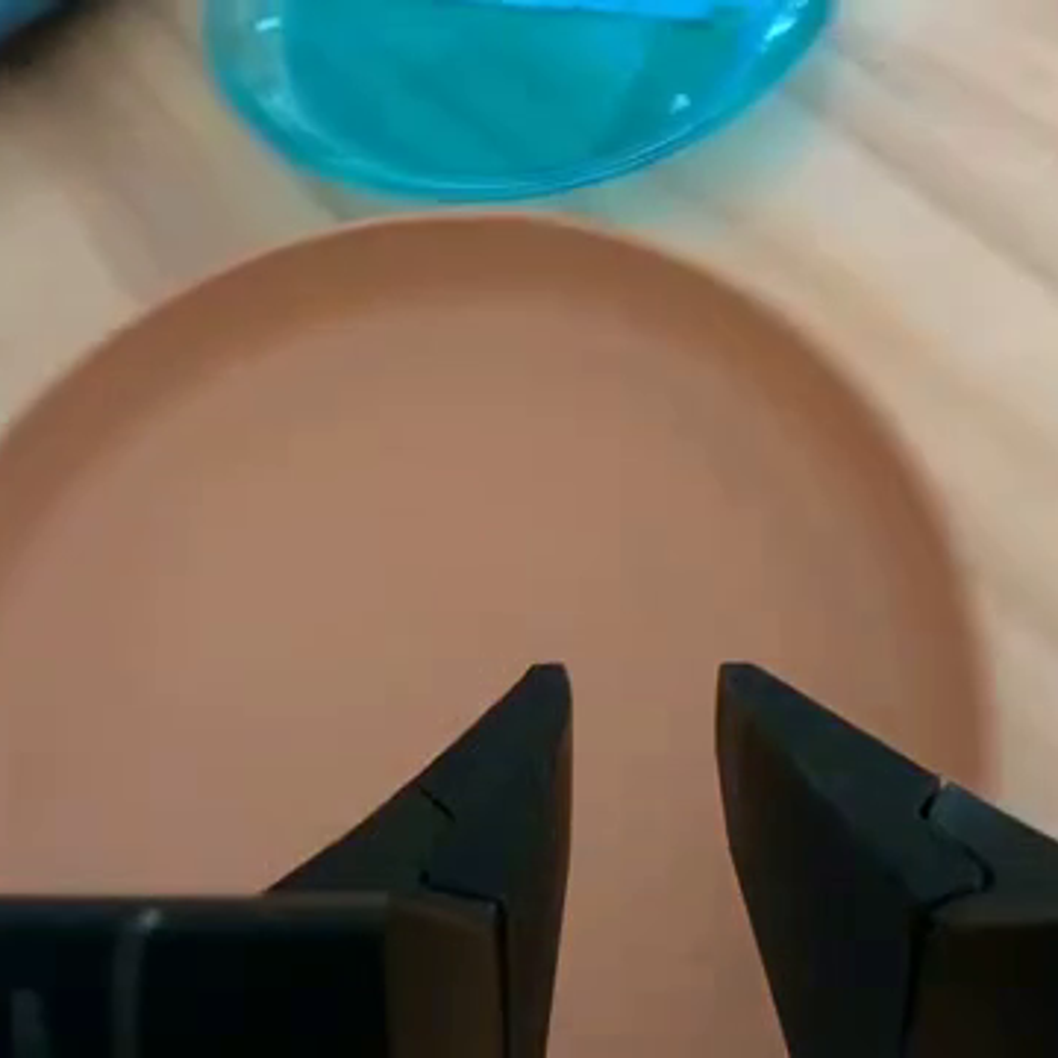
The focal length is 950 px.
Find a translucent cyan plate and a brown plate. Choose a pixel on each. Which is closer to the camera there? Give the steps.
Translucent cyan plate: pixel (433, 98), depth ≈ 23.1 cm
Brown plate: pixel (459, 454), depth ≈ 19.1 cm
Depths: 19.1 < 23.1
Closer: brown plate
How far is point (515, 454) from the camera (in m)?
0.189
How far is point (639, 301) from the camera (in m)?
0.192
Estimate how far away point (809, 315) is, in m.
0.193
